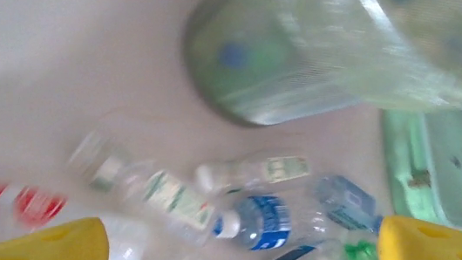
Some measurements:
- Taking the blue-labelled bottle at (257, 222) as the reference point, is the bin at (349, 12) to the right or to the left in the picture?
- right
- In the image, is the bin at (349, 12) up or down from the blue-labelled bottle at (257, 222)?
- up
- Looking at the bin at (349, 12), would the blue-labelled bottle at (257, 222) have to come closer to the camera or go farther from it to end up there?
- closer
